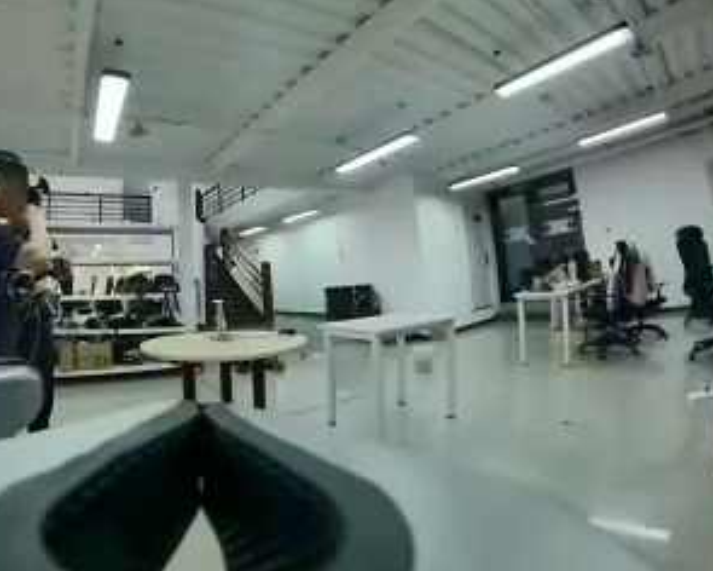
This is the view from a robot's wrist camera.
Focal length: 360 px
1. Need depth of the spot at (211, 8) from the camera.
1.82m
2. Need depth of the spot at (269, 197) from the camera.
5.67m
3. Need depth of the spot at (489, 272) from the camera.
7.17m
4. Need depth of the spot at (305, 97) from the camera.
2.98m
5. Need depth of the spot at (312, 381) from the camera.
4.02m
6. Need depth of the spot at (426, 165) from the camera.
5.99m
7. From the camera, how far is the spot at (489, 393)?
3.38m
8. If I drew a straight line from the spot at (269, 197) to the spot at (426, 165), how long would it be?
2.59m
